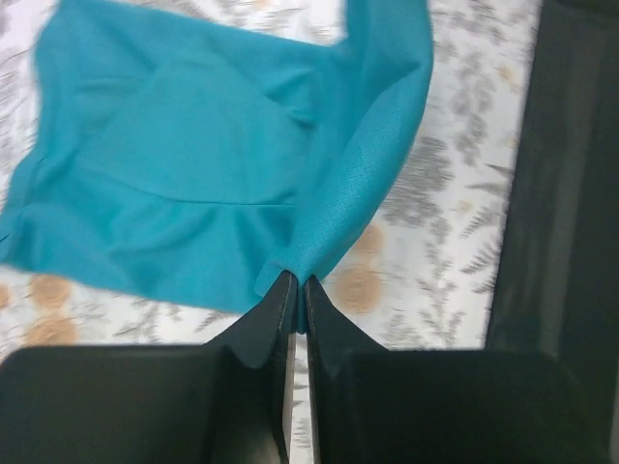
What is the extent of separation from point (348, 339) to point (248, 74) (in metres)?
0.28

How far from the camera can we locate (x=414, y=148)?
322 mm

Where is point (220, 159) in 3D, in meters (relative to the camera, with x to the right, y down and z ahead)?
(-0.064, -0.059, 0.295)

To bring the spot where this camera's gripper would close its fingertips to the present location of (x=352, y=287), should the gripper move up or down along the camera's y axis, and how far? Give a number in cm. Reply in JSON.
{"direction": "down", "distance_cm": 2.4}

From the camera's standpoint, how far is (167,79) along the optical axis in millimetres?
298

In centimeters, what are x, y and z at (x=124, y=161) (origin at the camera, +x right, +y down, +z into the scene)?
(-13.6, -5.6, 28.9)

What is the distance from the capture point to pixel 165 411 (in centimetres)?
3.0

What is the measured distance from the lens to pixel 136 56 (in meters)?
0.30

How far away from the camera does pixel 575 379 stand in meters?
0.32

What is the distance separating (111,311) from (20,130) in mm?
159

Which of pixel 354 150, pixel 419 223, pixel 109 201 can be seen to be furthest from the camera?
pixel 419 223

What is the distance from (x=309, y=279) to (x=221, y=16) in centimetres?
27.7

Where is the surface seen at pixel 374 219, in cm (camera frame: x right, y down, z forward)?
(6.0, -1.3, 31.3)

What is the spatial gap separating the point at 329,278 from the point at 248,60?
0.19 meters

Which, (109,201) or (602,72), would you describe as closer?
(109,201)

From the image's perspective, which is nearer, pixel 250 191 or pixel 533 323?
pixel 250 191

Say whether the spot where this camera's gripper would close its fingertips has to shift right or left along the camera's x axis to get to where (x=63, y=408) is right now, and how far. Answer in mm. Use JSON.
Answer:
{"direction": "left", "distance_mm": 18}

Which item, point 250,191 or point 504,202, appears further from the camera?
point 504,202

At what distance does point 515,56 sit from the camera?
0.34 metres

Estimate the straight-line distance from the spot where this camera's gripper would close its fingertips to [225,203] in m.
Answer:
0.16

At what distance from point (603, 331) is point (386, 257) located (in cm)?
20.3

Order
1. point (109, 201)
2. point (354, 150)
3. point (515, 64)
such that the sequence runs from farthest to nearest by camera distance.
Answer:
point (515, 64) → point (109, 201) → point (354, 150)

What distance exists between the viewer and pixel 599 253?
0.33 meters

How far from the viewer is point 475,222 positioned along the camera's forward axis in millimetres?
322

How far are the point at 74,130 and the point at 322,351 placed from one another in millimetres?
299

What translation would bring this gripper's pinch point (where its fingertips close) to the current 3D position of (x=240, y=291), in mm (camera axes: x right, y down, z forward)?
(-45, 24, 139)

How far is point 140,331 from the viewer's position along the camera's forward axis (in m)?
0.29
